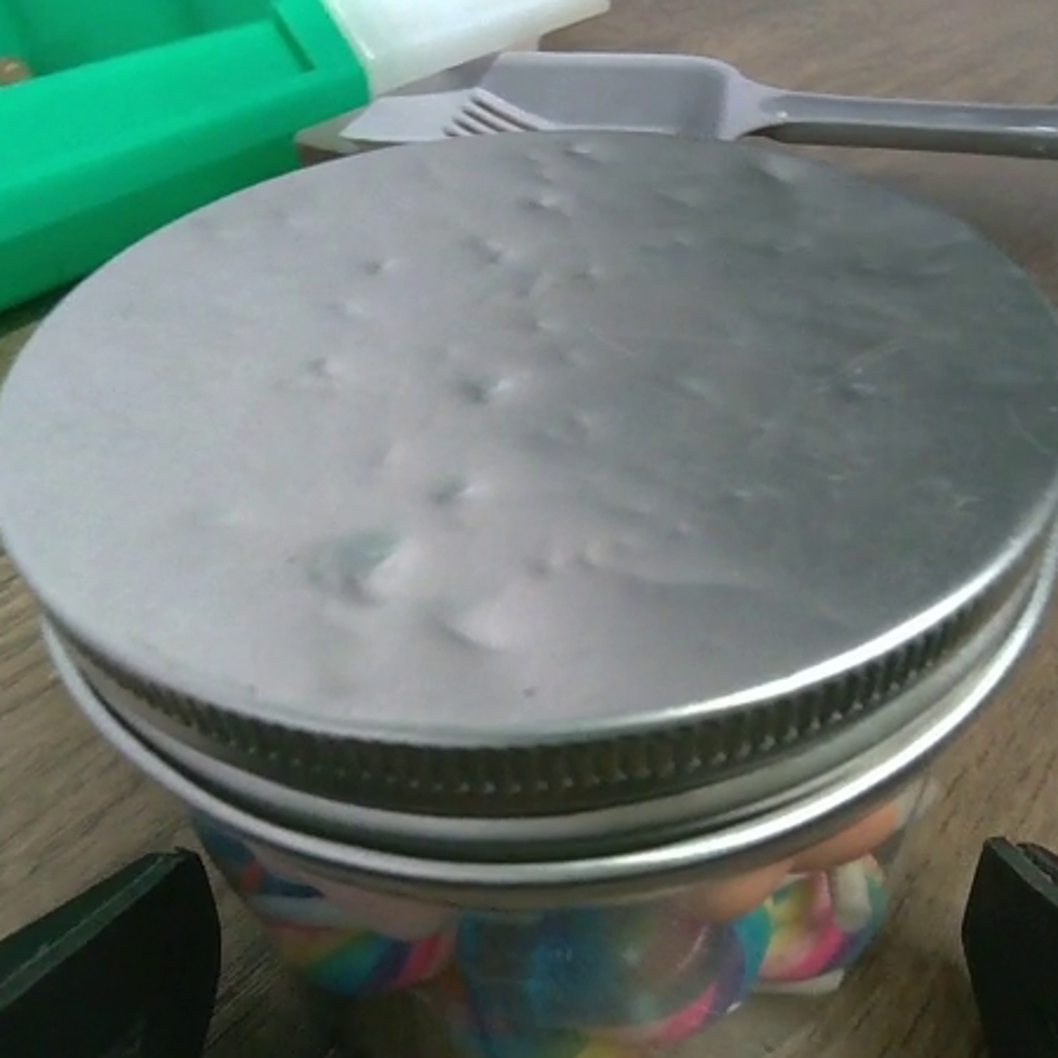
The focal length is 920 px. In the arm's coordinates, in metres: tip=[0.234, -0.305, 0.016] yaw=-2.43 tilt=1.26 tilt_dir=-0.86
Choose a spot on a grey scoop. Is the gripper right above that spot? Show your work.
Grey scoop: pixel (718, 99)
Where the gripper would land: (591, 926)
Error right in the picture ≈ 0.037 m
Error up in the picture ≈ 0.234 m
Picture right, in the arm's axes = (cos(yaw), sin(yaw)) = (cos(-2.43), sin(-2.43)) = (-0.757, -0.653)
Picture up, in the arm's axes = (-sin(yaw), cos(yaw)) = (0.653, -0.757)
Move = error right × picture right + error up × picture up = 0.037 × (-0.757, -0.653) + 0.234 × (0.653, -0.757) = (0.125, -0.201) m
Target = tip + move = (0.234, -0.305) + (0.125, -0.201) = (0.359, -0.506) m
Distance to move = √(0.125² + (-0.201)²) = 0.237 m
Lined up (within 0.02 m)? 0.237 ≥ 0.02, so no
